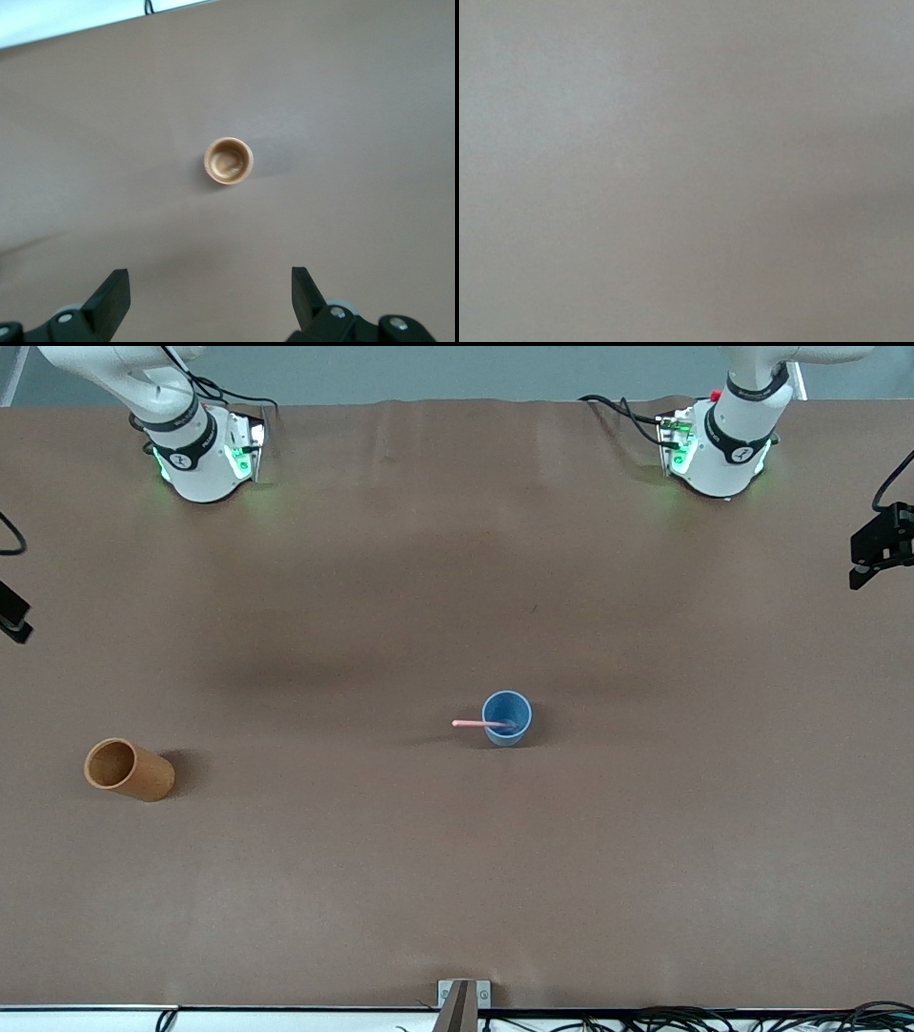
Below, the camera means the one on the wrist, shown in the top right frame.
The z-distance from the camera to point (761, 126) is 614 mm.
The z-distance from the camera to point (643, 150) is 627 mm.
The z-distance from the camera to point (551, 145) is 634 mm.
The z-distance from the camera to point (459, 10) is 622 mm.
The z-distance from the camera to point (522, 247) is 652 mm.
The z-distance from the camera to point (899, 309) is 628 mm.
